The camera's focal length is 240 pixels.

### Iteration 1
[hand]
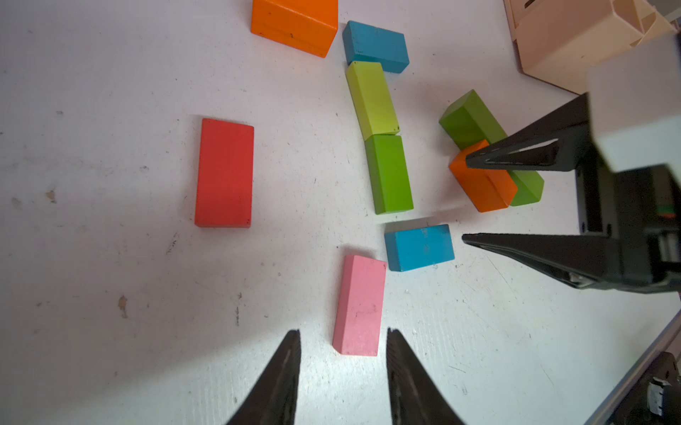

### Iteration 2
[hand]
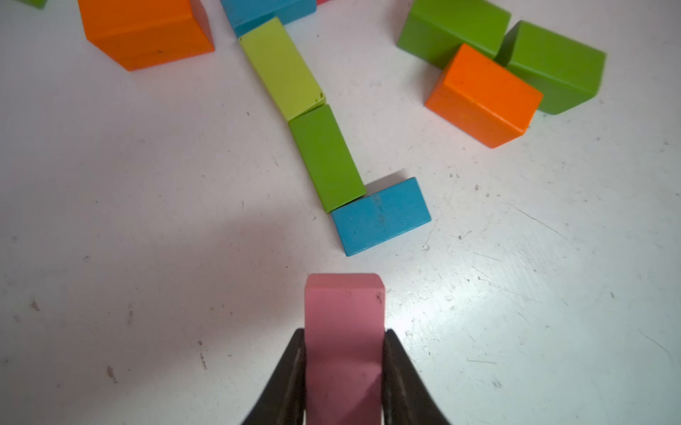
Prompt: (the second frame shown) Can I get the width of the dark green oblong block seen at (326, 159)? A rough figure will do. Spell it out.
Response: Three centimetres.

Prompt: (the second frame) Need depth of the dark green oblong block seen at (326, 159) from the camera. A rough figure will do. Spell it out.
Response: Fifteen centimetres.

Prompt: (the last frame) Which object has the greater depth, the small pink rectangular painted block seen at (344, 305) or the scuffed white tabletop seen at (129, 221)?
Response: The scuffed white tabletop.

